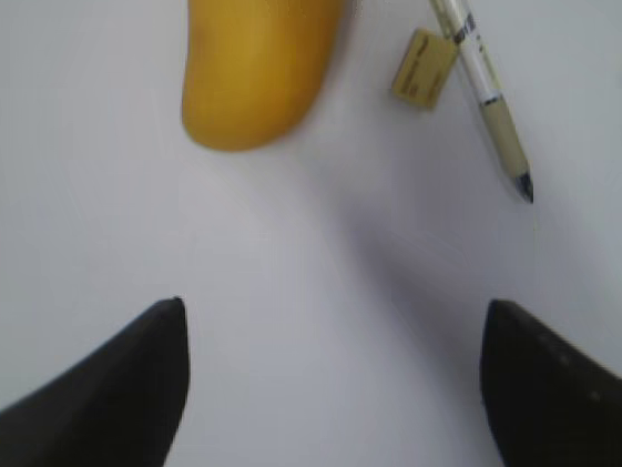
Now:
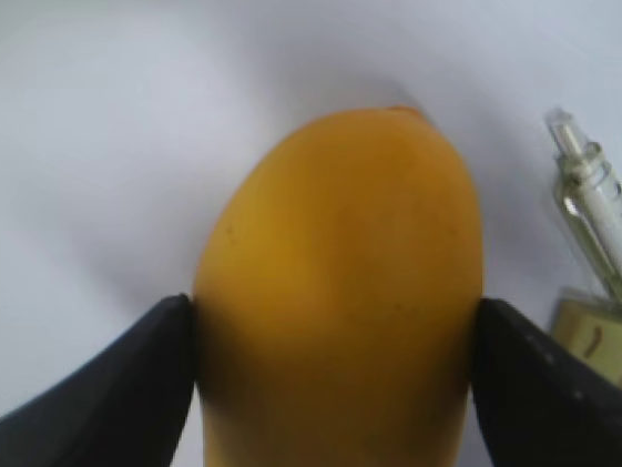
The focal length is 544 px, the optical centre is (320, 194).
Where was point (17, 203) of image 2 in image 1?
out of view
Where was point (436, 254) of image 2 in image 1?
out of view
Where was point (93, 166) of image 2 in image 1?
out of view
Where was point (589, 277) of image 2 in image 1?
[431, 17]
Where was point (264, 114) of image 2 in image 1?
out of view
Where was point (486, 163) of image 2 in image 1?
out of view
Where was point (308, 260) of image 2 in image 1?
out of view
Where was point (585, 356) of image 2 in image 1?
[419, 56]
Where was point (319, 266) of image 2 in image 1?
out of view
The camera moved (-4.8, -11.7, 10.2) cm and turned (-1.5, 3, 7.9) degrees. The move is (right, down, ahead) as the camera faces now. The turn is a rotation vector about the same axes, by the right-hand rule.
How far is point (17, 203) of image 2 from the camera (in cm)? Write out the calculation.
Match in image 1: out of view, so can't triangulate
Depth by eye ≈ 14.1 cm
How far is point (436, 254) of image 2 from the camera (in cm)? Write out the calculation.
Match in image 1: out of view, so can't triangulate
Depth by eye ≈ 10.1 cm
